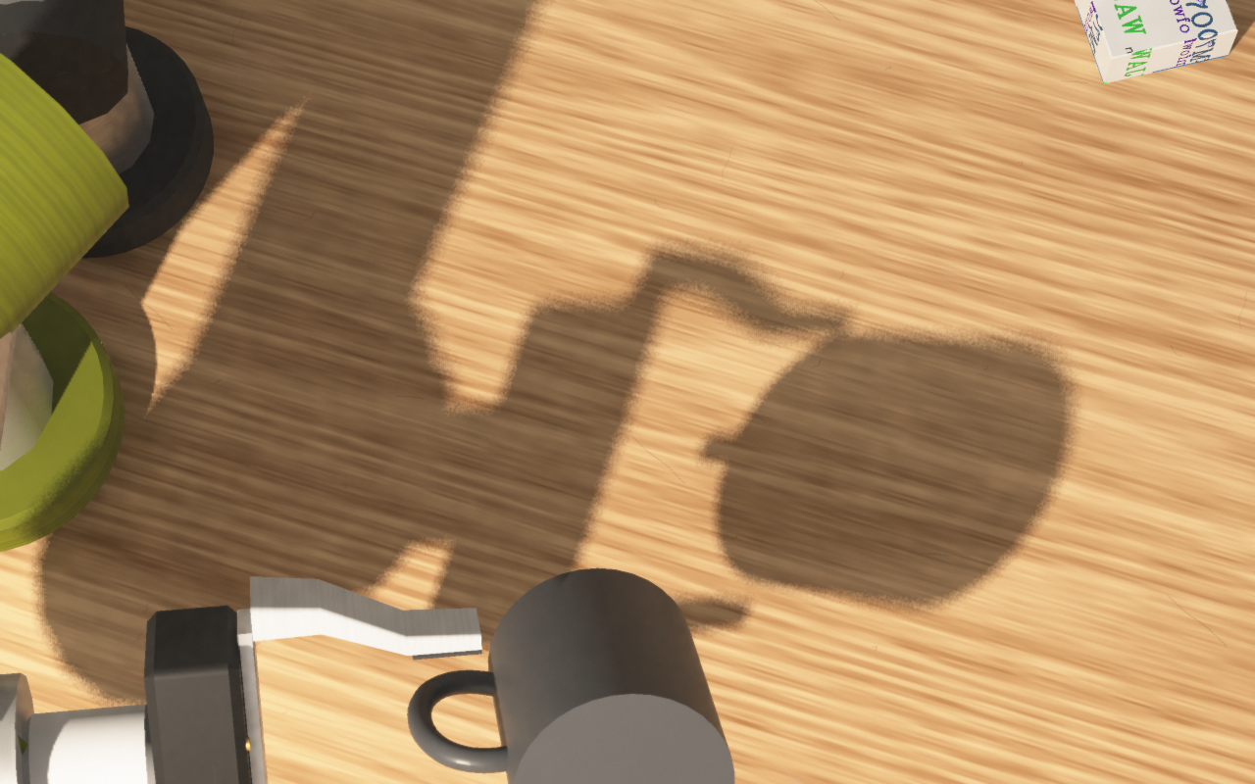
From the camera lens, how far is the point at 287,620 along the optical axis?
38.68 inches

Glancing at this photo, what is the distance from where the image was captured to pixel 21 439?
123.7 centimetres

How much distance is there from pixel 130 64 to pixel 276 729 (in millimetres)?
334

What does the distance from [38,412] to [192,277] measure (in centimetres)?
12.2

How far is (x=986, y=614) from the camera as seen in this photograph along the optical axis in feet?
4.093

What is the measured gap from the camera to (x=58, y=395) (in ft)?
4.141

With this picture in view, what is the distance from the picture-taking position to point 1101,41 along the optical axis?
4.388 feet

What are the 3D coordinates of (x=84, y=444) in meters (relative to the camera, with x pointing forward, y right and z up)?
(1.252, -0.265, -0.026)

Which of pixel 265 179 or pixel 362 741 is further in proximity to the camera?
pixel 265 179

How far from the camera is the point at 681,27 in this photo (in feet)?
4.496

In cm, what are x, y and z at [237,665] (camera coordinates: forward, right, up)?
(98.1, -14.9, -10.5)

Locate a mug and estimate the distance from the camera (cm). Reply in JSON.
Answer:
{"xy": [587, 690], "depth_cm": 98.1}

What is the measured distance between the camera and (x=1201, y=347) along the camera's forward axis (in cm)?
129.7

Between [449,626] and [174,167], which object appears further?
[174,167]

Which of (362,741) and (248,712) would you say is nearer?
(248,712)

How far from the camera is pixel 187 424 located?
4.241ft

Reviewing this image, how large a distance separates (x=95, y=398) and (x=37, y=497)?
0.057 metres

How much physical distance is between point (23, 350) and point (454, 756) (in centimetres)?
33.8
